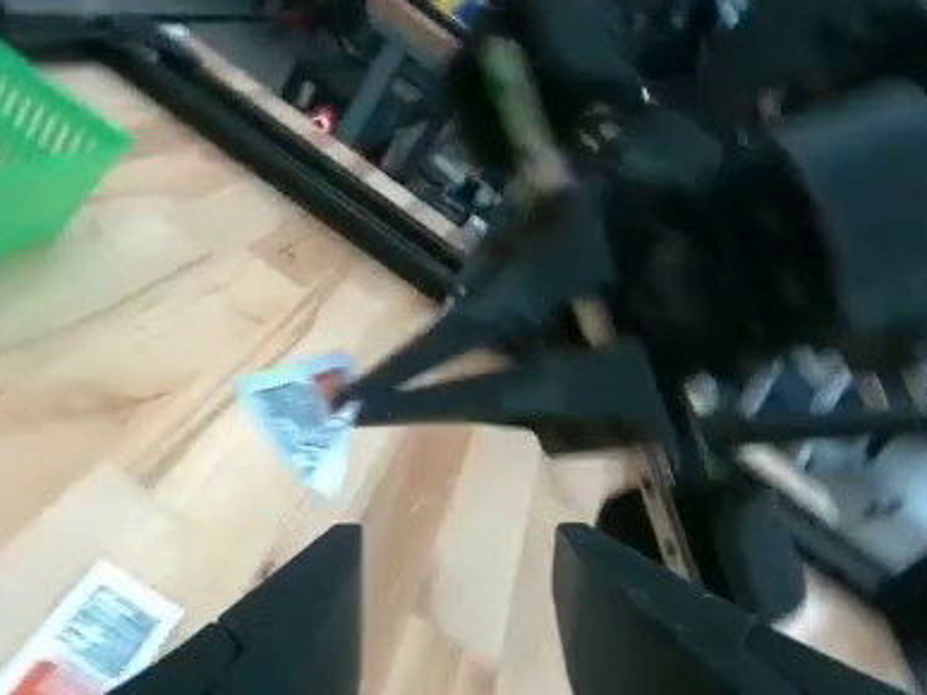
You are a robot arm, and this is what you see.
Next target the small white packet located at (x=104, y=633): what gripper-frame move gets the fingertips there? 9.9 centimetres to the left, 8.4 centimetres down and 10.4 centimetres forward.
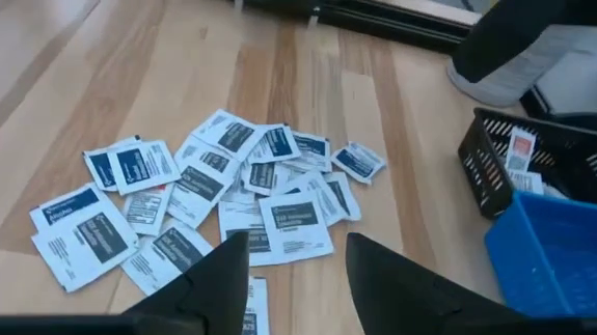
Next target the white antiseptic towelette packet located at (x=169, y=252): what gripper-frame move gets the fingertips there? 8.1 centimetres to the left, 7.5 centimetres down and 11.8 centimetres forward.
